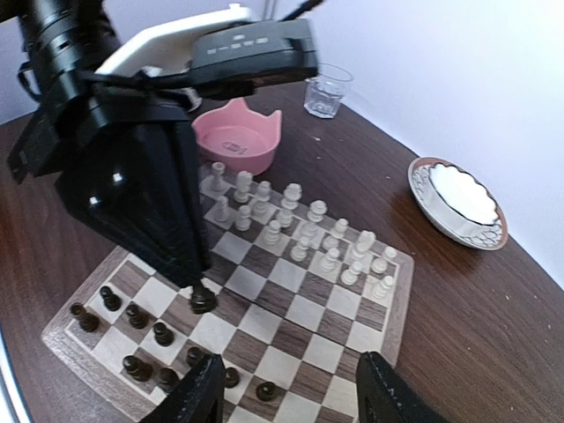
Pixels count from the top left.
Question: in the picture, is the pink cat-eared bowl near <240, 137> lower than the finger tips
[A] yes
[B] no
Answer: [B] no

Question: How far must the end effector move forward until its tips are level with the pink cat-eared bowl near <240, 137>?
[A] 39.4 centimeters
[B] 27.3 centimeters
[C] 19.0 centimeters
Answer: [A] 39.4 centimeters

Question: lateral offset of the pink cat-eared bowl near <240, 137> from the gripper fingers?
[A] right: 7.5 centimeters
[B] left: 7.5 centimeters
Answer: [B] left: 7.5 centimeters

